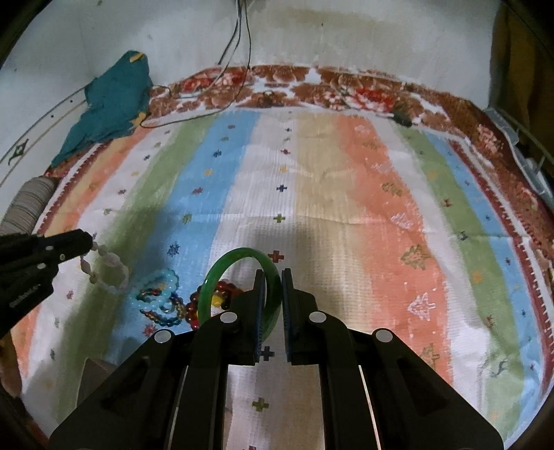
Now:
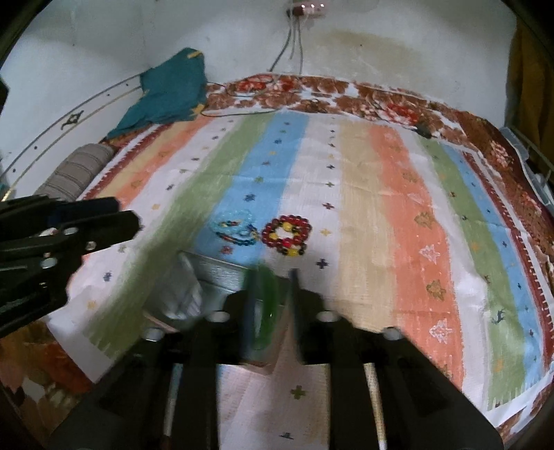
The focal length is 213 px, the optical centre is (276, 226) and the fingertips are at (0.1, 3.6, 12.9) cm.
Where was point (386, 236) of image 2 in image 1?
[359, 294]
